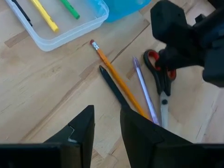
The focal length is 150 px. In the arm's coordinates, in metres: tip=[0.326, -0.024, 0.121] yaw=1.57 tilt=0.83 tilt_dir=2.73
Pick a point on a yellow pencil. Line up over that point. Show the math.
Yellow pencil: at (44, 13)
Spot straight below the gripper: (67, 129)
Gap right in the picture ≈ -0.053 m
Gap up in the picture ≈ 0.182 m
Picture right, in the arm's axes = (cos(yaw), sin(yaw)) = (cos(1.57), sin(1.57)) = (0.001, 1.000)
Picture up, in the arm's axes = (-sin(yaw), cos(yaw)) = (-1.000, 0.001)
Move = gap right · picture right + gap up · picture up = -0.053 · (0.001, 1.000) + 0.182 · (-1.000, 0.001) = (-0.182, -0.053) m
Goal = tip + move = (0.326, -0.024) + (-0.182, -0.053) = (0.144, -0.077) m
Distance to move = √((-0.182)² + (-0.053)²) = 0.190 m
Lined up before moving (within 0.02 m)? 0.190 ≥ 0.02, so no
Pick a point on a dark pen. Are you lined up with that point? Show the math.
Dark pen: at (22, 11)
Spot straight below the gripper: (67, 129)
Gap right in the picture ≈ -0.087 m
Gap up in the picture ≈ 0.181 m
Picture right, in the arm's axes = (cos(yaw), sin(yaw)) = (cos(1.57), sin(1.57)) = (0.001, 1.000)
Picture up, in the arm's axes = (-sin(yaw), cos(yaw)) = (-1.000, 0.001)
Move = gap right · picture right + gap up · picture up = -0.087 · (0.001, 1.000) + 0.181 · (-1.000, 0.001) = (-0.181, -0.087) m
Goal = tip + move = (0.326, -0.024) + (-0.181, -0.087) = (0.145, -0.111) m
Distance to move = √((-0.181)² + (-0.087)²) = 0.201 m
Lined up (within 0.02 m)? 0.201 ≥ 0.02, so no
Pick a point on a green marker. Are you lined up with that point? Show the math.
Green marker: at (69, 9)
Spot straight below the gripper: (67, 129)
Gap right in the picture ≈ -0.013 m
Gap up in the picture ≈ 0.209 m
Picture right, in the arm's axes = (cos(yaw), sin(yaw)) = (cos(1.57), sin(1.57)) = (0.001, 1.000)
Picture up, in the arm's axes = (-sin(yaw), cos(yaw)) = (-1.000, 0.001)
Move = gap right · picture right + gap up · picture up = -0.013 · (0.001, 1.000) + 0.209 · (-1.000, 0.001) = (-0.209, -0.013) m
Goal = tip + move = (0.326, -0.024) + (-0.209, -0.013) = (0.117, -0.037) m
Distance to move = √((-0.209)² + (-0.013)²) = 0.209 m
Lined up (within 0.02 m)? 0.209 ≥ 0.02, so no
